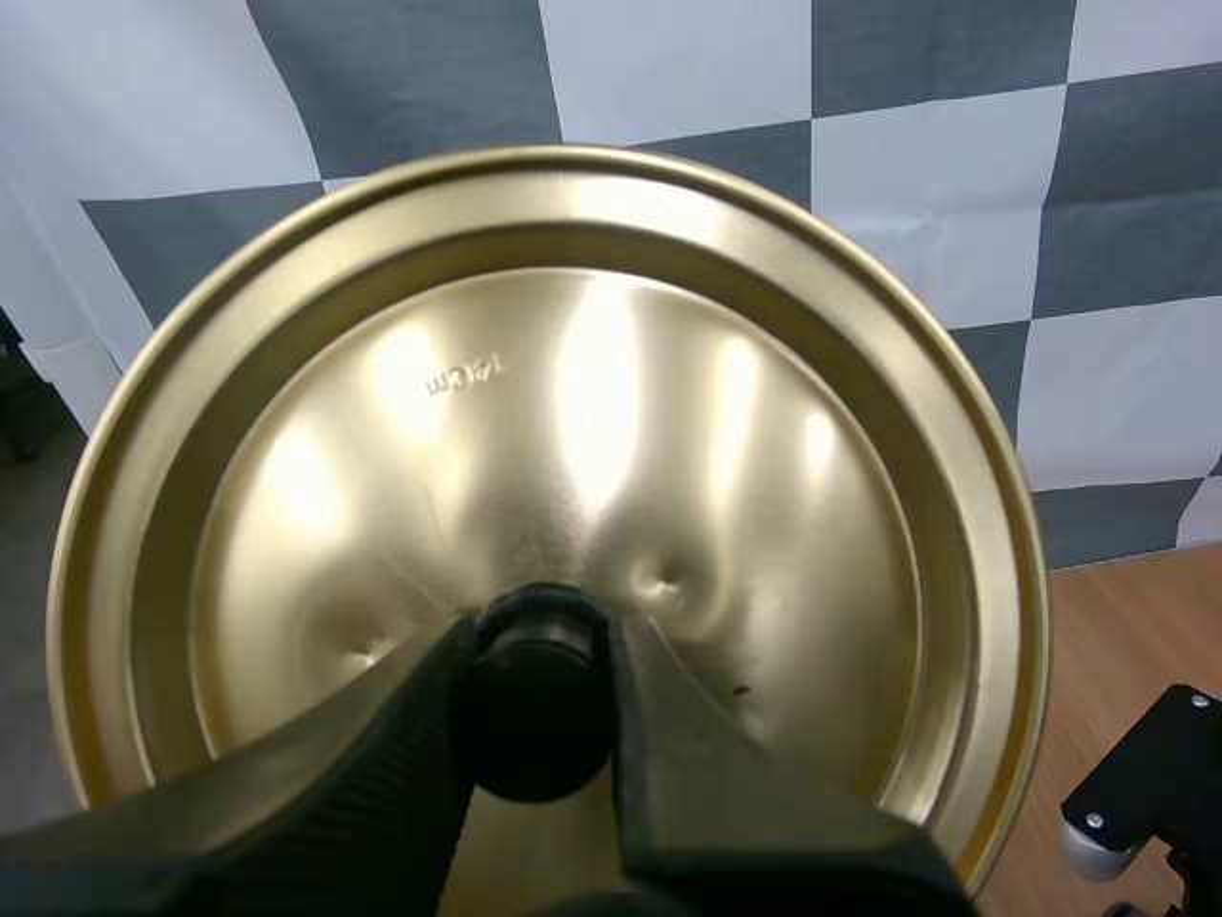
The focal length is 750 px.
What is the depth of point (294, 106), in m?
0.433
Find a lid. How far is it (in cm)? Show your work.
Position in the image: (600, 371)
Opposite edges: (87, 452), (1037, 540)
Apparent span = sqrt((1037 - 87)**2 + (540 - 452)**2) = 954 px
Real span ~ 18.7 cm
Distance from the camera = focal length * real span / apparent span = 750 * 18.7 / 954 = 14.7 cm
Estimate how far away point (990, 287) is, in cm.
52.4
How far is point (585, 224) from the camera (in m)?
0.149
